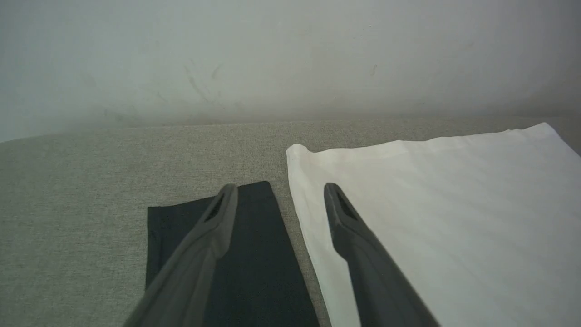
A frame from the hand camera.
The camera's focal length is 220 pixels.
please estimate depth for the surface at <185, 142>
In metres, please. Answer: Depth: 0.267 m.
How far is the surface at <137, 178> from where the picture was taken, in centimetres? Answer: Depth: 23.0 cm.
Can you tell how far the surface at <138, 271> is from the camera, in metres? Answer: The camera is 0.178 m from the surface at <138, 271>.
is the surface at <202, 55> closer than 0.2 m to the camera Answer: no
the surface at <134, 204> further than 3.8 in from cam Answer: yes
